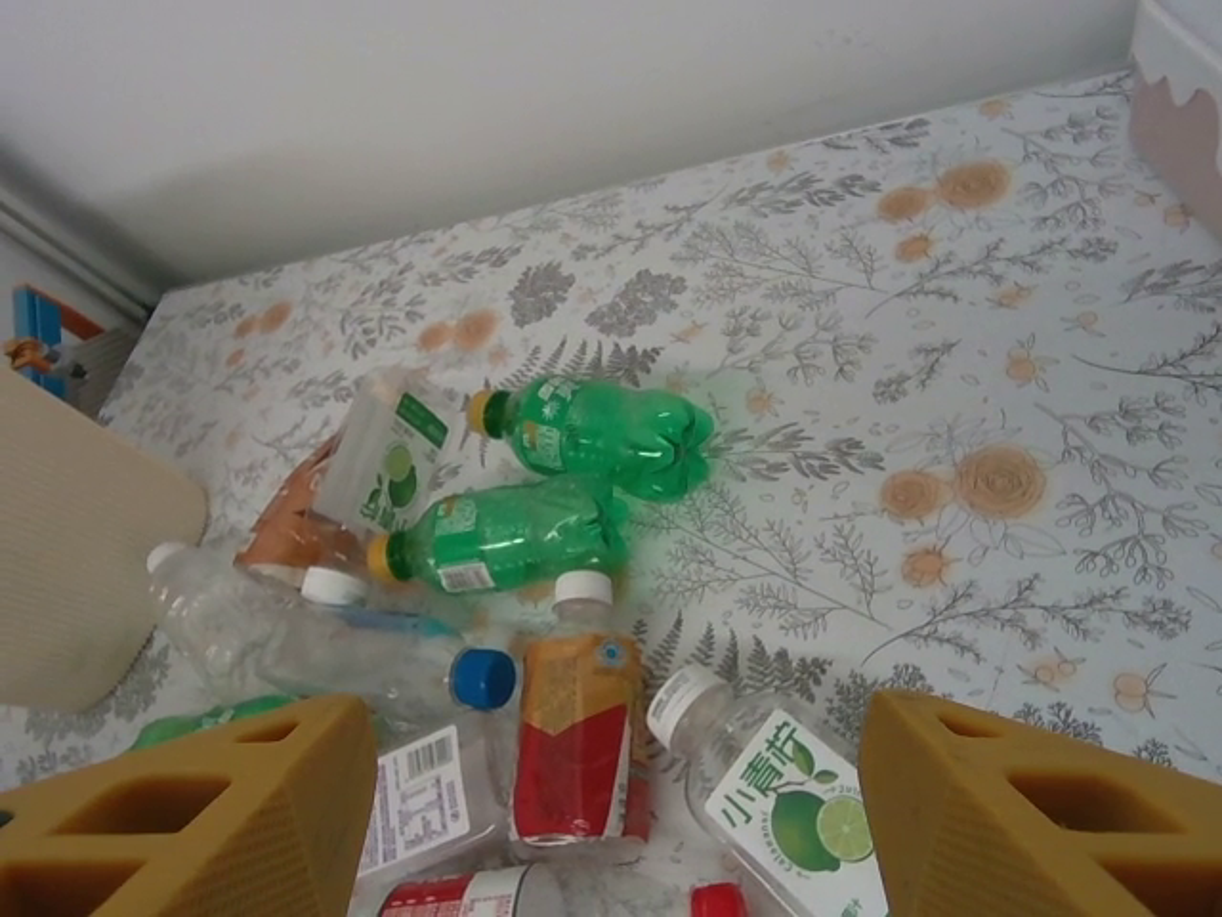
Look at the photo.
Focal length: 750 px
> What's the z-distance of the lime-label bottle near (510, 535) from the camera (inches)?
15.9 in
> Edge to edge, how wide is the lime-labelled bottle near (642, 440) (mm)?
54 mm
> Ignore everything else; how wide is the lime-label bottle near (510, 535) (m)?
0.055 m
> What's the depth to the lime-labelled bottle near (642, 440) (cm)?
40.1 cm
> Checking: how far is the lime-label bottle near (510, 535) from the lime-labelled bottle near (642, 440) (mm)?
87 mm
